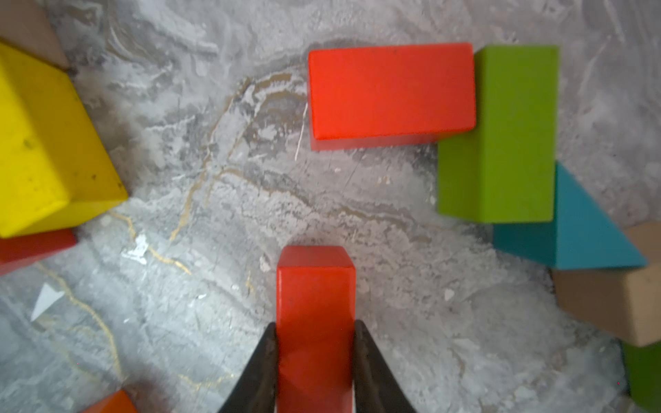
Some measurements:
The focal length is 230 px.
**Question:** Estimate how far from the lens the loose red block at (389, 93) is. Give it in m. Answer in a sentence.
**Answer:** Relative to the camera, the loose red block at (389, 93) sits at a depth of 0.082 m.

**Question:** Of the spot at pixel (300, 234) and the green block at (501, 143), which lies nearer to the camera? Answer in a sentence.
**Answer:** Of the spot at pixel (300, 234) and the green block at (501, 143), the one in front from the camera's view is the green block at (501, 143).

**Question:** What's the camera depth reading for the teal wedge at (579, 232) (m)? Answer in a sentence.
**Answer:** As far as I can tell, the teal wedge at (579, 232) is 0.089 m from the camera.

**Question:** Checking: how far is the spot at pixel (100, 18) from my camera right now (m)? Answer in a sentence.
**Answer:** In this image, the depth of the spot at pixel (100, 18) is roughly 0.103 m.

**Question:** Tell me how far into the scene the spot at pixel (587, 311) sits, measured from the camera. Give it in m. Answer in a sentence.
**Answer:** The range from the camera to the spot at pixel (587, 311) is 0.108 m.

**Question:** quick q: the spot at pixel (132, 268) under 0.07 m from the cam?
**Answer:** No.

